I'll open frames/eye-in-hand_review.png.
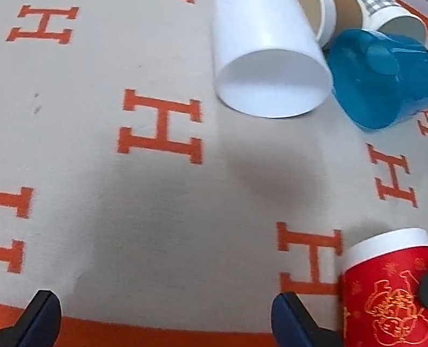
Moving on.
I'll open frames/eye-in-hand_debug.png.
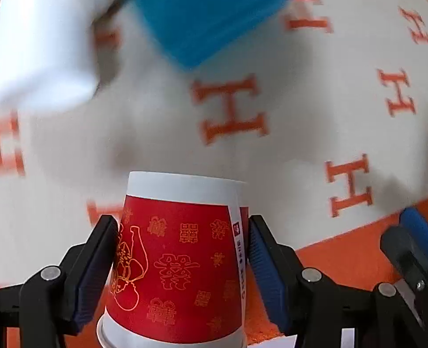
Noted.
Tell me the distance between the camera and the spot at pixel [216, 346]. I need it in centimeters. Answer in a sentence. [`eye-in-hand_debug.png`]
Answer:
The spot at pixel [216, 346] has a depth from the camera of 9.6 centimetres.
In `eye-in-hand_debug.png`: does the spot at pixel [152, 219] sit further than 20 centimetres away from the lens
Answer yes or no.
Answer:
no
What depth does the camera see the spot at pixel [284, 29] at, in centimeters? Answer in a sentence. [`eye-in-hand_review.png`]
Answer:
The image puts the spot at pixel [284, 29] at a depth of 16.5 centimetres.
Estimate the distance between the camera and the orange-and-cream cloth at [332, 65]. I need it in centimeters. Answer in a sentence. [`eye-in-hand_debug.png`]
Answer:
The depth of the orange-and-cream cloth at [332, 65] is 19.3 centimetres.
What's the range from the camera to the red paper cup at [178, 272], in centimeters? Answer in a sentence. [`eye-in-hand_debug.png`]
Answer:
The red paper cup at [178, 272] has a depth from the camera of 9.8 centimetres.
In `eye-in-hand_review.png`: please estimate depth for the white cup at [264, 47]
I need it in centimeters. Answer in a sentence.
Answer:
The camera sees the white cup at [264, 47] at a depth of 15.7 centimetres.
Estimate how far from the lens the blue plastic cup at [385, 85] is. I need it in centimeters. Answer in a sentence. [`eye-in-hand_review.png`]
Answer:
The depth of the blue plastic cup at [385, 85] is 20.3 centimetres.
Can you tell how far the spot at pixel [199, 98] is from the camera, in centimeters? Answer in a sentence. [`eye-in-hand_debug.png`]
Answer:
The spot at pixel [199, 98] appears at a camera distance of 17.5 centimetres.
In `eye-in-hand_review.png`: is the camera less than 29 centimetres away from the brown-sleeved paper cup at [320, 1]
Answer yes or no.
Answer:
yes
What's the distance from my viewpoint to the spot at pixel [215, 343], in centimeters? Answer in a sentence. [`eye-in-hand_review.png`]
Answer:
Judging by eye, the spot at pixel [215, 343] is 13.9 centimetres from the camera.
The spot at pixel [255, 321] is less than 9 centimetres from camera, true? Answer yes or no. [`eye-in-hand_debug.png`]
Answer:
no
